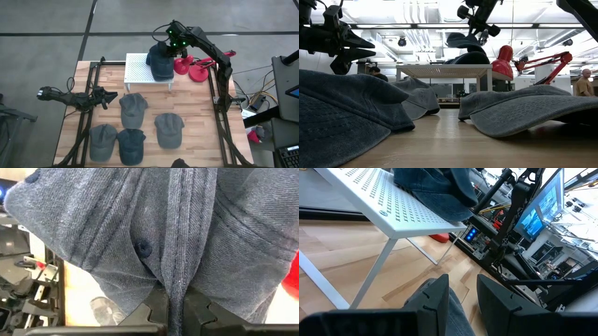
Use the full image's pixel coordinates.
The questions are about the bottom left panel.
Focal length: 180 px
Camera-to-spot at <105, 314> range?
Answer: 0.416 m
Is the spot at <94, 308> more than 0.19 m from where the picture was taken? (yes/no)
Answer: yes
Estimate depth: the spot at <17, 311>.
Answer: 0.401 m
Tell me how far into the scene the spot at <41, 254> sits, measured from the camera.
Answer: 0.637 m
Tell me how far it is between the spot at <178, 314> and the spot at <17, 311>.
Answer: 0.442 m
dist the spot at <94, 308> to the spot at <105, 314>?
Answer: 0.038 m
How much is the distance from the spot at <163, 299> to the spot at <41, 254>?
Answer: 0.672 m
